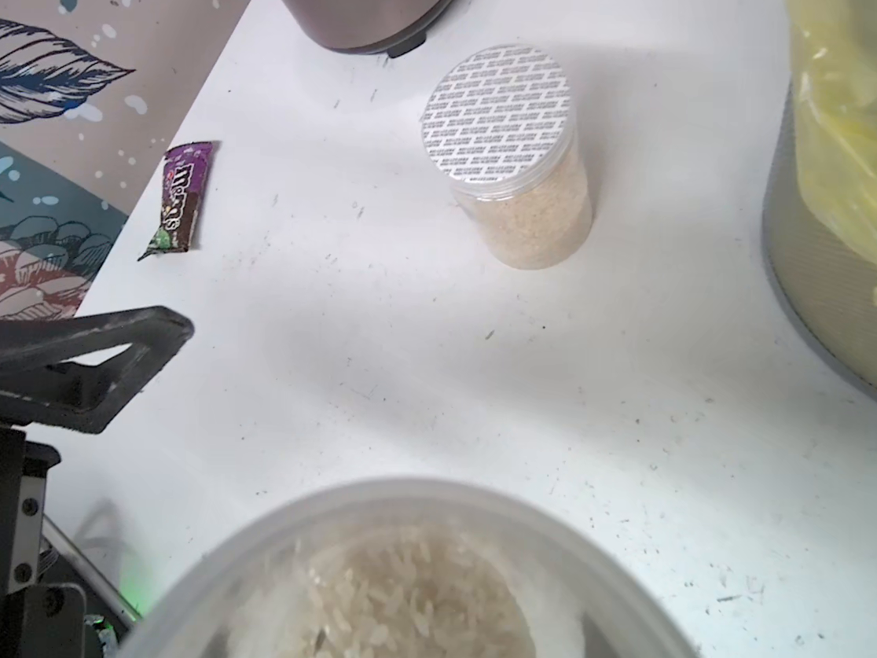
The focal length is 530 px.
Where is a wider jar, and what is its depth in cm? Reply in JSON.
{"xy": [497, 119], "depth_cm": 28.5}
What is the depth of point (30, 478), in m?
0.188
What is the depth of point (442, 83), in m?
0.309
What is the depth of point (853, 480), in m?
0.273
